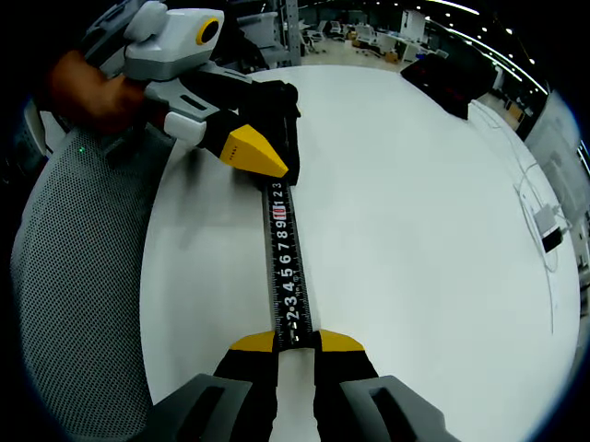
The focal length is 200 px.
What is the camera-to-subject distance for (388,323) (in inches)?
4.82

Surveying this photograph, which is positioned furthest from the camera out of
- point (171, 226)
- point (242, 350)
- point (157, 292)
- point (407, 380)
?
point (171, 226)

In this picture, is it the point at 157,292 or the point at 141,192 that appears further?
the point at 141,192

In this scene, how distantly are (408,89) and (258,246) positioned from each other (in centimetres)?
43.2

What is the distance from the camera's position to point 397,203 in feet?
0.533

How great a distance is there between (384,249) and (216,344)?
0.151 metres

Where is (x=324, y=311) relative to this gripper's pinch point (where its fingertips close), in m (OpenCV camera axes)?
(0.016, -0.006, 0.004)

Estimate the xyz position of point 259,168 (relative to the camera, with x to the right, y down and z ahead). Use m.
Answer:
(-0.028, -0.048, 0.139)

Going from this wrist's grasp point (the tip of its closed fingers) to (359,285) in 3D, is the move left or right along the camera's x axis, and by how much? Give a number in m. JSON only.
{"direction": "right", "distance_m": 0.043}

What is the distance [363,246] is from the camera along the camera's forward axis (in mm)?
148

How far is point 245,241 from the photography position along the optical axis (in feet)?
0.501

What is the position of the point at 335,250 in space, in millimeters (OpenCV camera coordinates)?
(29, 13, 148)

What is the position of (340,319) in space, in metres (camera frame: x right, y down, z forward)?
(0.031, 0.061, 0.126)

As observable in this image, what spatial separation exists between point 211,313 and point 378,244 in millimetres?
142

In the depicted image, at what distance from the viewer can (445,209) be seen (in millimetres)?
159

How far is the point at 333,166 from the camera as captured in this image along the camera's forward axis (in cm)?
18.3

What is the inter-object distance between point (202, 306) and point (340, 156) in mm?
190

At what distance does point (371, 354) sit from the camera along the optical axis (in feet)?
0.374

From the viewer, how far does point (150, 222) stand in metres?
0.168

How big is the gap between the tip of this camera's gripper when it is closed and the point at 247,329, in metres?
0.040

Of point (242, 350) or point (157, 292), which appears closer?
point (242, 350)

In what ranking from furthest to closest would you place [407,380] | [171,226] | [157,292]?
[171,226], [157,292], [407,380]

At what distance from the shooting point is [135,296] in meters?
0.143

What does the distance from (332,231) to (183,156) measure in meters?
0.210

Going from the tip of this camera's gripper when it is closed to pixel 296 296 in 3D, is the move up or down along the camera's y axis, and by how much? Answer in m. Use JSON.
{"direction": "up", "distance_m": 0.023}

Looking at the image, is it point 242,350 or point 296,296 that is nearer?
point 242,350

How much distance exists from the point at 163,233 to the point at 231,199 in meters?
0.078
